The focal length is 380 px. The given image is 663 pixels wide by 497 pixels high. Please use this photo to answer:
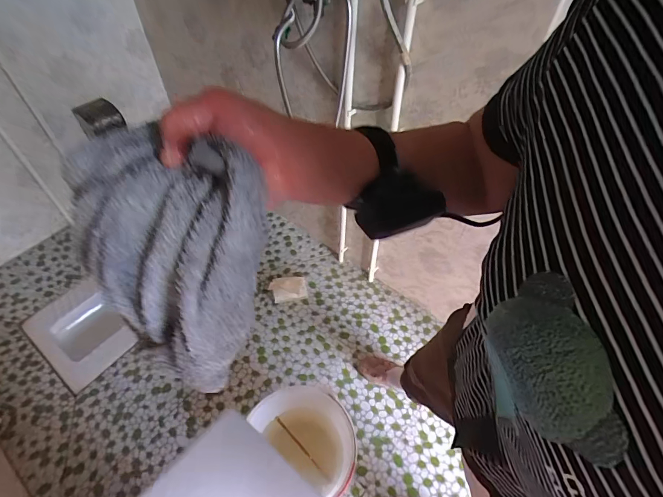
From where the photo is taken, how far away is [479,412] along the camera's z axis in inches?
14.61

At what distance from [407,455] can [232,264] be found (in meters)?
1.13

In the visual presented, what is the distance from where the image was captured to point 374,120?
1035 millimetres

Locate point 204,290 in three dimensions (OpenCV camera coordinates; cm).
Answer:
(-7.4, 2.4, 21.9)

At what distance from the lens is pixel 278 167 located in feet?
0.86

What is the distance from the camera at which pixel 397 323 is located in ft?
4.60

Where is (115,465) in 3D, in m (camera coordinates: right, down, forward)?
(-0.630, 0.634, 1.092)

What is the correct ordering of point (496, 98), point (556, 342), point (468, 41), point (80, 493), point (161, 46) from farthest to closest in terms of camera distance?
point (161, 46) → point (80, 493) → point (468, 41) → point (496, 98) → point (556, 342)

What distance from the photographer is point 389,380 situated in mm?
1216

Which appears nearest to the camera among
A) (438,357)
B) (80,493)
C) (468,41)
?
(438,357)

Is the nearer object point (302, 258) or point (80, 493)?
point (80, 493)

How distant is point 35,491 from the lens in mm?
1047

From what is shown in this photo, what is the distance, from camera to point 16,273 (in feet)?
4.88

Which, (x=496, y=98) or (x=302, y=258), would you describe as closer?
(x=496, y=98)

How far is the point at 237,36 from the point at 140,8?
766mm

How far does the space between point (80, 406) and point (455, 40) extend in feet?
4.85

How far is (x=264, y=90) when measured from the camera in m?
1.16

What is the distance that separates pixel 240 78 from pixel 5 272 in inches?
49.11

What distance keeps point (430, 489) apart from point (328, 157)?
1125 millimetres

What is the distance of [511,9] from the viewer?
0.68 m

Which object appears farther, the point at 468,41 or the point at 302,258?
the point at 302,258

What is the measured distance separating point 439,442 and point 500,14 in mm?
1120

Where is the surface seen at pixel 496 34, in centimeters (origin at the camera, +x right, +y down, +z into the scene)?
(32.4, -42.2, 73.7)
